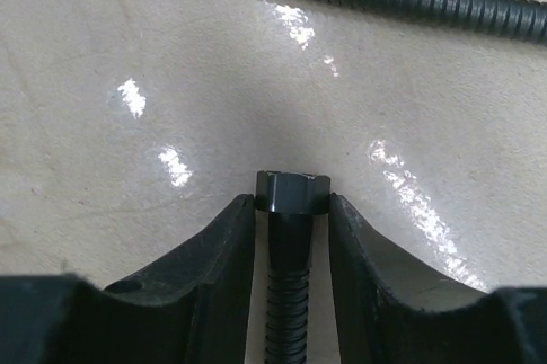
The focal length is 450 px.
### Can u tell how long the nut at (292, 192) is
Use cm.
2.3 cm

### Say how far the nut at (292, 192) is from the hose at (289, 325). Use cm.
4.3 cm

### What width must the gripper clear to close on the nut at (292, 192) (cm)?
1.2 cm

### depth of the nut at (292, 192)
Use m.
0.140 m

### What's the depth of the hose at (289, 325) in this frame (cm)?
14.2 cm

